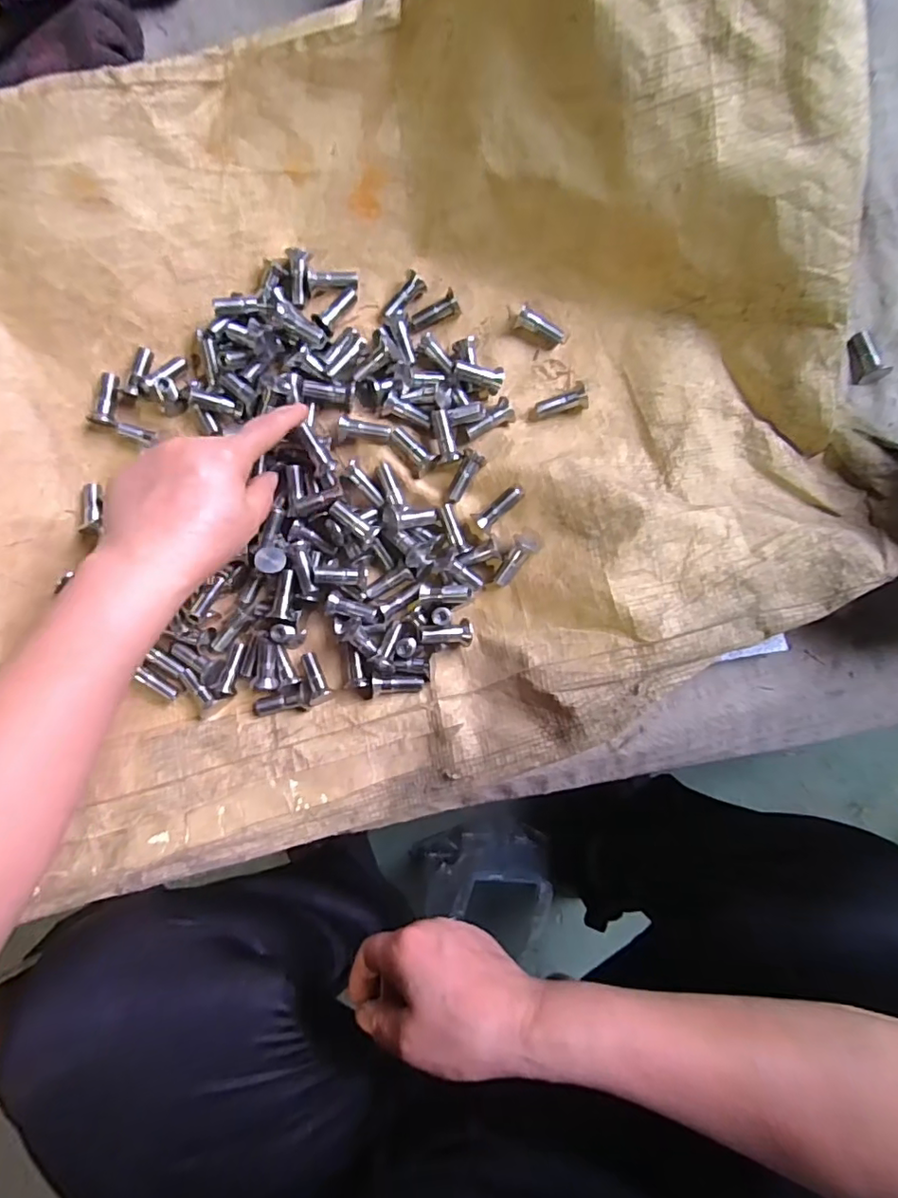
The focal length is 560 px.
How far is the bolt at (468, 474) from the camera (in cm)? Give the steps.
Edges: (478, 453), (448, 502)
Physical span ≈ 3.9 cm
Apparent span = √((478 − 448)² + (502 − 453)²) = 57 px
Depth = focal length × physical span ÷ apparent span = 560 × 3.9 ÷ 57 = 38.3 cm
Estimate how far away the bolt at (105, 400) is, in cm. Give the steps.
Edges: (114, 373), (98, 427)
Physical span ≈ 3.8 cm
Apparent span = √((114 − 98)² + (427 − 373)²) = 56 px
Depth = focal length × physical span ÷ apparent span = 560 × 3.8 ÷ 56 = 38.0 cm
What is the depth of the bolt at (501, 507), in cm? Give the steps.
Edges: (477, 529), (520, 486)
Physical span ≈ 4.1 cm
Apparent span = √((520 − 477)² + (529 − 486)²) = 61 px
Depth = focal length × physical span ÷ apparent span = 560 × 4.1 ÷ 61 = 37.6 cm
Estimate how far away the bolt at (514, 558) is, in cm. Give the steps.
Edges: (532, 536), (492, 584)
Physical span ≈ 4.2 cm
Apparent span = √((532 − 492)² + (584 − 536)²) = 62 px
Depth = focal length × physical span ÷ apparent span = 560 × 4.2 ÷ 62 = 37.9 cm
